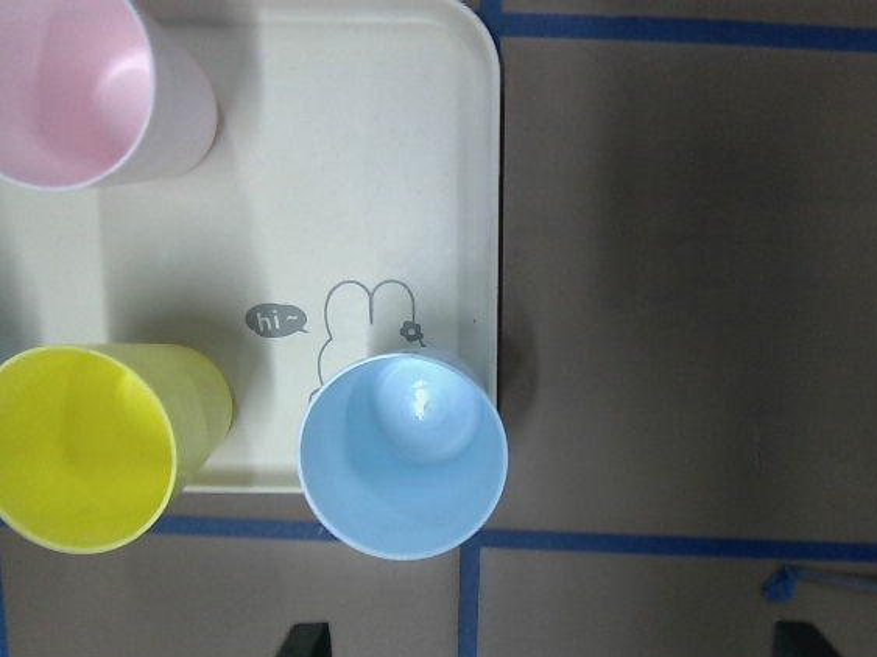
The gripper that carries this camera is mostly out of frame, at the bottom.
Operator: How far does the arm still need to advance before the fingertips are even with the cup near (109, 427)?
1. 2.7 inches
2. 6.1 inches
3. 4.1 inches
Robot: 2. 6.1 inches
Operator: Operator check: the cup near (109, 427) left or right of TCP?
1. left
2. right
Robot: 1. left
